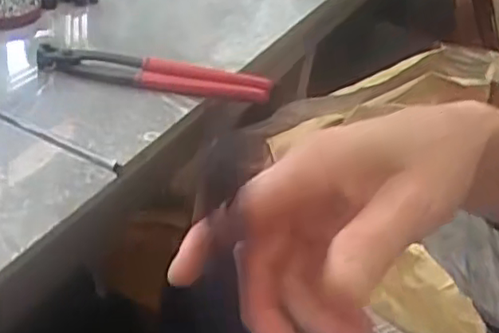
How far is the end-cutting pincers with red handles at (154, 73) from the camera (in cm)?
55.1
